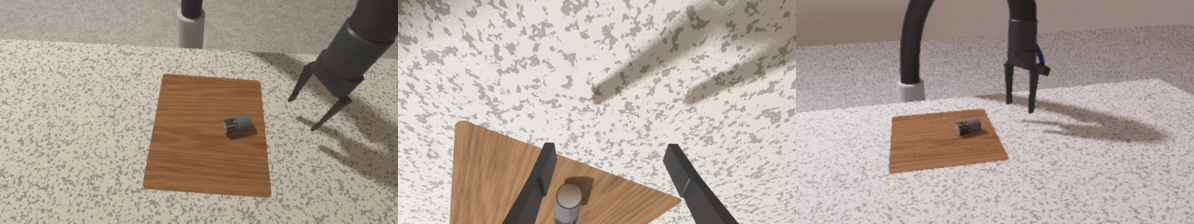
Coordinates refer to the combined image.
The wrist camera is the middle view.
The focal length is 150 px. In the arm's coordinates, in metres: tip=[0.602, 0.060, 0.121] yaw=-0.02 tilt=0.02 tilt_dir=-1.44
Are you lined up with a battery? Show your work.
Battery: pixel (568, 203)
Where the gripper would land: (606, 116)
Gap right in the picture ≈ -0.043 m
Gap up in the picture ≈ -0.106 m
Picture right, in the arm's axes = (cos(yaw), sin(yaw)) = (cos(-0.02), sin(-0.02)) = (1.000, -0.020)
Picture up, in the arm's axes = (-sin(yaw), cos(yaw)) = (0.020, 1.000)
Move = gap right × picture right + gap up × picture up = -0.043 × (1.000, -0.020) + (-0.106) × (0.020, 1.000) = (-0.045, -0.105) m
Target = tip + move = (0.602, 0.060) + (-0.045, -0.105) = (0.557, -0.045) m
Length of the move = √((-0.045)² + (-0.105)²) = 0.114 m
Lined up (within 0.02 m)? 0.114 ≥ 0.02, so no
